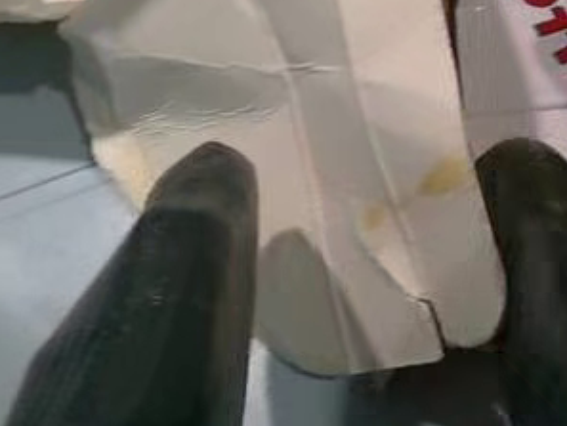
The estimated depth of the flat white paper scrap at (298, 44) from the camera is 0.11 metres.
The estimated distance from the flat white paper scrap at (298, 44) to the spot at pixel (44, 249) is 0.06 metres.
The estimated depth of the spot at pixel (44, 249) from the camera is 0.14 metres.
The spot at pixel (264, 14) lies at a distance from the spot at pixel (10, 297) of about 0.07 metres.
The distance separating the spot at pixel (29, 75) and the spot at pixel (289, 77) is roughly 0.07 metres.
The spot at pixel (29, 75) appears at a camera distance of 0.16 metres.
